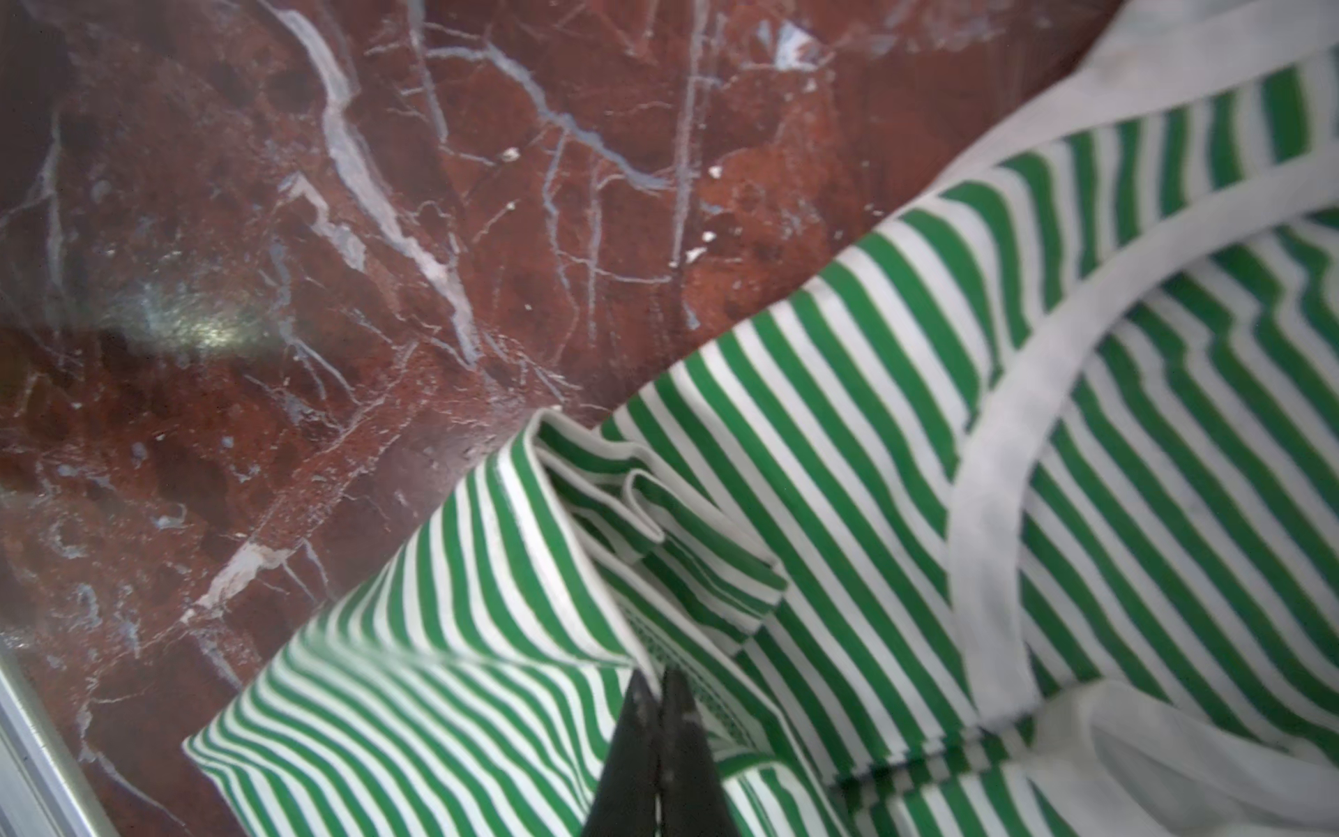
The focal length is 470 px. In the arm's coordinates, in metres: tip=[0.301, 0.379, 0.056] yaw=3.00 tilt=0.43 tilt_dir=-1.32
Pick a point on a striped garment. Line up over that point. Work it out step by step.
Striped garment: at (983, 486)
Going straight down, the gripper lands at: (674, 594)
Error right in the picture ≈ 0.074 m
Error up in the picture ≈ 0.035 m
Picture right, in the arm's axes = (cos(yaw), sin(yaw)) = (cos(3.00), sin(3.00)) = (-0.990, 0.141)
Picture up, in the arm's axes = (-sin(yaw), cos(yaw)) = (-0.141, -0.990)
Move = error right × picture right + error up × picture up = 0.074 × (-0.990, 0.141) + 0.035 × (-0.141, -0.990) = (-0.078, -0.024) m
New position = tip + move = (0.301, 0.379) + (-0.078, -0.024) = (0.223, 0.355) m
Distance to move = √((-0.078)² + (-0.024)²) = 0.082 m
Lined up to begin with (within 0.02 m)? 0.082 ≥ 0.02, so no
